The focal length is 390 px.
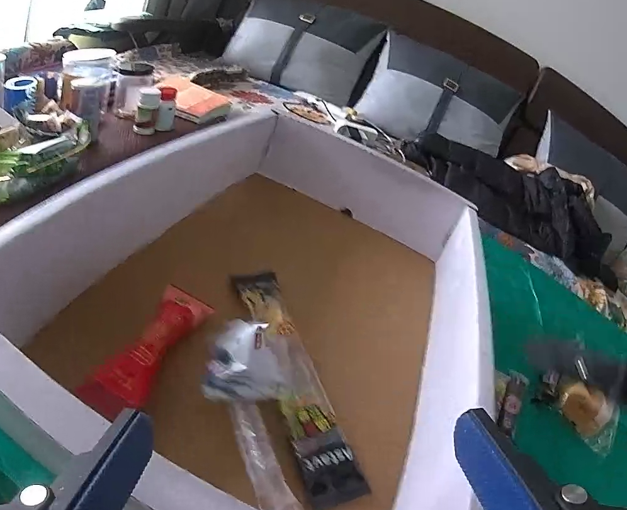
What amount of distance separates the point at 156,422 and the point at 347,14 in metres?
1.565

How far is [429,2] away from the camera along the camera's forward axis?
4.347ft

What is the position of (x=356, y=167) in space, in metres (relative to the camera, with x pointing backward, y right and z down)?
(-0.515, 0.058, -0.119)

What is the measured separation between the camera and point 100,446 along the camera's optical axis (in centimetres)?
7.7

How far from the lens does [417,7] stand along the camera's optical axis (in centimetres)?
131.5

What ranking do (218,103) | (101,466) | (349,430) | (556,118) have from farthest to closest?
1. (556,118)
2. (218,103)
3. (349,430)
4. (101,466)

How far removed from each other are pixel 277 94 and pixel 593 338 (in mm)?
1177

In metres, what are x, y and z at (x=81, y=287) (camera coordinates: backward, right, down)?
(-0.276, -0.189, 0.022)

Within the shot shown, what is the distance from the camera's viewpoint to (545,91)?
4.186 ft

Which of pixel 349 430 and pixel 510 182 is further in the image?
pixel 510 182

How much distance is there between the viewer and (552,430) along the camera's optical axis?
34.5 centimetres

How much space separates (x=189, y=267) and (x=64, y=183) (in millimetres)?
334

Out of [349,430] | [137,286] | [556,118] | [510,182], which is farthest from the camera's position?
[556,118]

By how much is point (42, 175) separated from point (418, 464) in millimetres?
587

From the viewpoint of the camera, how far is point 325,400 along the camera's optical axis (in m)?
0.278

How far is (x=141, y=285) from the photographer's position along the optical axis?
0.315 meters

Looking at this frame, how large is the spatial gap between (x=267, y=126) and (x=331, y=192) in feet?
0.423

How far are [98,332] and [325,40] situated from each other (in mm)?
1393

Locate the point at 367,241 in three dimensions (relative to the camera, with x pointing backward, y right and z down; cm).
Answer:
(-51.2, 7.1, -1.8)

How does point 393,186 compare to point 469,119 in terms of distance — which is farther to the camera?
point 469,119

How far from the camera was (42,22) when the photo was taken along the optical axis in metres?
1.373

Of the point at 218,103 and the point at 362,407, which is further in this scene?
the point at 218,103

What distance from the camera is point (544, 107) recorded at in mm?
1295
